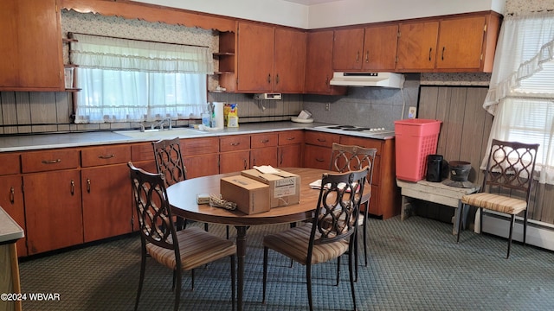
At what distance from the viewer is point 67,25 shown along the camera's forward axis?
12.0 feet

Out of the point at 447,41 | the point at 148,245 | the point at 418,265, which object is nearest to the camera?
the point at 148,245

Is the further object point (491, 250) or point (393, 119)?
point (393, 119)

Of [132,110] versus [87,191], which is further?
[132,110]

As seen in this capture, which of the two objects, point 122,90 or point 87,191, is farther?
point 122,90

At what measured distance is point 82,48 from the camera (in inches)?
146

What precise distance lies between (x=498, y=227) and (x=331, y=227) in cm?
230

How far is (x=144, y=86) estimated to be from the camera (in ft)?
13.9

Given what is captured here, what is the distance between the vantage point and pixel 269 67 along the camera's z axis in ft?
16.2

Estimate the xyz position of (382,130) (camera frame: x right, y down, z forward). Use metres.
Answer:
(1.20, -0.28, 4.70)

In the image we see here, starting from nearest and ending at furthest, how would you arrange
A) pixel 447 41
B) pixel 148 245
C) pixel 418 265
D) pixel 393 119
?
pixel 148 245 < pixel 418 265 < pixel 447 41 < pixel 393 119

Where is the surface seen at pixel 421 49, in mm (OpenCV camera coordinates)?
(1471, -1082, 4195)

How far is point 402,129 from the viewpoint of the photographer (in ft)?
13.7

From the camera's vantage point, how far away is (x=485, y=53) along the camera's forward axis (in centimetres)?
377

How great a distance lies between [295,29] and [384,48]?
1.23 metres

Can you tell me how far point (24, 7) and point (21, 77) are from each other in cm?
53

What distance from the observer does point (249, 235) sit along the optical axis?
153 inches

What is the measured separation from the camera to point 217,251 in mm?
2432

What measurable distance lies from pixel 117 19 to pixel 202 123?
4.49ft

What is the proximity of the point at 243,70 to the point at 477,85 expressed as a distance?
8.08 feet

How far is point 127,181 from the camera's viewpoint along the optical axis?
357 centimetres

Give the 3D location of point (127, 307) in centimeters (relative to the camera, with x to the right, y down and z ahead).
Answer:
(-95, 97, 262)

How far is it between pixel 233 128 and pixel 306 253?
2464 millimetres
